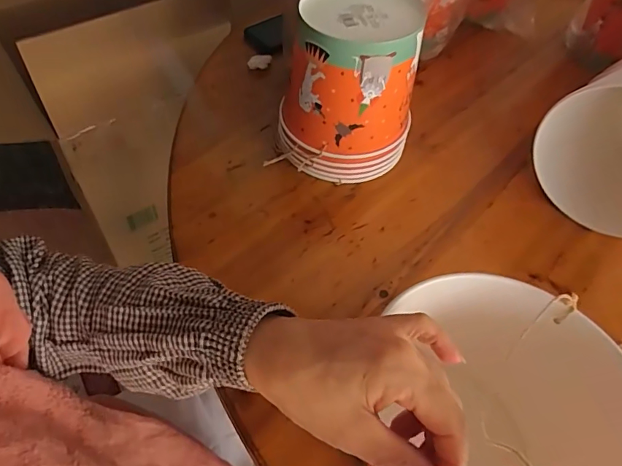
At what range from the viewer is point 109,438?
0.361m

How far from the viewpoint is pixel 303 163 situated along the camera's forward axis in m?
0.542

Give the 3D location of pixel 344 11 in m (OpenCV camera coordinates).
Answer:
(0.033, -0.238, 0.478)

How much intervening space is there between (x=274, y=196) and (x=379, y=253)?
0.143 metres

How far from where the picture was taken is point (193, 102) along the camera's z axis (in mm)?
644

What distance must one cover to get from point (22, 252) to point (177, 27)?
588 mm

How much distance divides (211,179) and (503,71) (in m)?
0.516

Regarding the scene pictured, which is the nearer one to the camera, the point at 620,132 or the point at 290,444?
the point at 290,444

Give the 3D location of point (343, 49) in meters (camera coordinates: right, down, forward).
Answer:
(0.029, -0.180, 0.435)

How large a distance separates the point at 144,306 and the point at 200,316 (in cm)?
4.5

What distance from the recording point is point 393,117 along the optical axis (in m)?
0.506

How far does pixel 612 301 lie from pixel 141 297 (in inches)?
18.36

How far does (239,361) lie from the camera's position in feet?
0.755

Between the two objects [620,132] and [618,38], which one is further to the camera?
[618,38]

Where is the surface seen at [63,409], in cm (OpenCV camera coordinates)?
(-18.7, 13.4, 31.2)

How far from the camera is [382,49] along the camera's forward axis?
434mm

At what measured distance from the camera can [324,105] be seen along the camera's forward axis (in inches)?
18.96

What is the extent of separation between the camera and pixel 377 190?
0.559 m

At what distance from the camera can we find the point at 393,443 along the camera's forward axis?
0.737 ft

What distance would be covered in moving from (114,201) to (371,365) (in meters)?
0.836

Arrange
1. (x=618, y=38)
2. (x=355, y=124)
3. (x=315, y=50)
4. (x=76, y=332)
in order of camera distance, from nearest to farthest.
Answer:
1. (x=76, y=332)
2. (x=315, y=50)
3. (x=355, y=124)
4. (x=618, y=38)

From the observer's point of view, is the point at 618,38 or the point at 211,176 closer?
the point at 211,176

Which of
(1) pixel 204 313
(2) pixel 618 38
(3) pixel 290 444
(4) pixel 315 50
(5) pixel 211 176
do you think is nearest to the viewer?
(1) pixel 204 313
